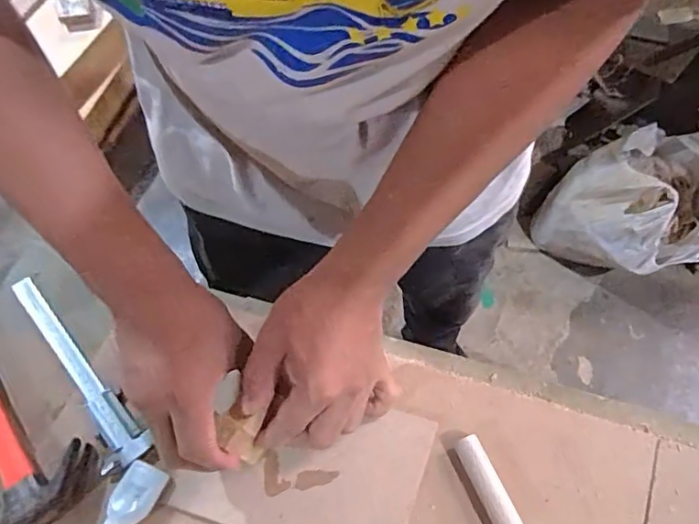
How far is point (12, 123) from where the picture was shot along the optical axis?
0.373 m

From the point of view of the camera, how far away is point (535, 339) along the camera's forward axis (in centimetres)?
125.2

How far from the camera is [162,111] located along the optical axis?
566 mm

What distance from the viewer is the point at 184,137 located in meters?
0.566

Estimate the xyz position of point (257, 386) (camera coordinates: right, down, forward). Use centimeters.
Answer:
(-6.2, 8.9, 38.2)

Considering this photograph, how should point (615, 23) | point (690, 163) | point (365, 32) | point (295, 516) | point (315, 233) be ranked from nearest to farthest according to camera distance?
point (365, 32) → point (615, 23) → point (295, 516) → point (315, 233) → point (690, 163)

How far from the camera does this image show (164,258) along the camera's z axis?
39.9cm

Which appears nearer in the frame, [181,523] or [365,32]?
[365,32]

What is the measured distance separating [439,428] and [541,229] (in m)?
0.998

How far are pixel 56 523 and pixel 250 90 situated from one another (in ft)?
1.175

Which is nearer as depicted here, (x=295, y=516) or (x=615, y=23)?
(x=615, y=23)

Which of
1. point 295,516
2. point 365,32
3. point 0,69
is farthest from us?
point 295,516

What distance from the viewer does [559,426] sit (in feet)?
1.347

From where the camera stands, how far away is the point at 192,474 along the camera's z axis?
437 mm

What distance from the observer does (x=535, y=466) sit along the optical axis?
0.396 metres

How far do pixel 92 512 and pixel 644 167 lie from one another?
3.983ft

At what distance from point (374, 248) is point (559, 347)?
3.313 ft

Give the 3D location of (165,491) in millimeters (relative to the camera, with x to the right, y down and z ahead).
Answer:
(-144, 184, 433)

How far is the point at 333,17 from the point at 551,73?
0.147m

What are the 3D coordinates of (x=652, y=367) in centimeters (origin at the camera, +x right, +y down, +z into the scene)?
(72.0, 25.0, 117.0)

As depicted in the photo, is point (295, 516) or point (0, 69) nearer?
point (0, 69)

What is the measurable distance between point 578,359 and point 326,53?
112.2 centimetres

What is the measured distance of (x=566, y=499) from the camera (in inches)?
14.88
